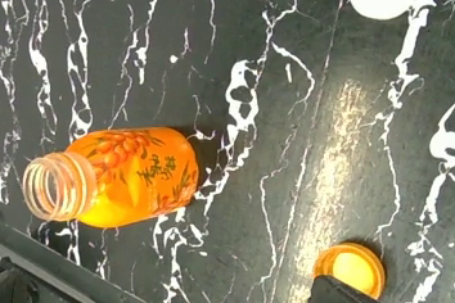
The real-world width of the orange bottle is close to 6.1 centimeters.
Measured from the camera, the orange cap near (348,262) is 29.4 centimeters away.
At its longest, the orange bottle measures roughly 11.9 centimeters.
